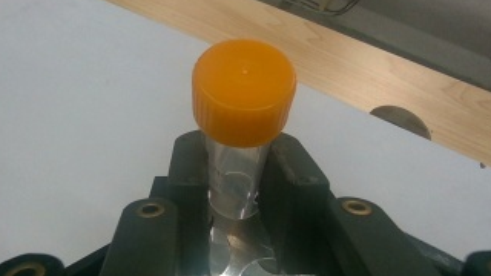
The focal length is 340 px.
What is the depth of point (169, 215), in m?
0.071
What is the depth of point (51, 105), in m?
0.219
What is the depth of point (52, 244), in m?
0.174
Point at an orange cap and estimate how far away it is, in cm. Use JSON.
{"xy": [243, 75], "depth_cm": 6.0}
